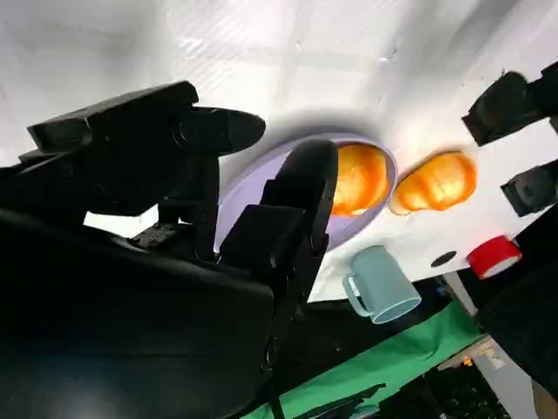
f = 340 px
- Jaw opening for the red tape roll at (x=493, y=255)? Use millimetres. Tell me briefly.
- The real-world width of the red tape roll at (x=493, y=255) is close to 97 mm.
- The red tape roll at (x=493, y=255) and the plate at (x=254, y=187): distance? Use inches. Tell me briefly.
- Between the red tape roll at (x=493, y=255) and the plate at (x=254, y=187), the distance is 23.0 in.
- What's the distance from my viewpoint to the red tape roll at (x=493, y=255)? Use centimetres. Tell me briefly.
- The red tape roll at (x=493, y=255) is at a depth of 67.8 cm.
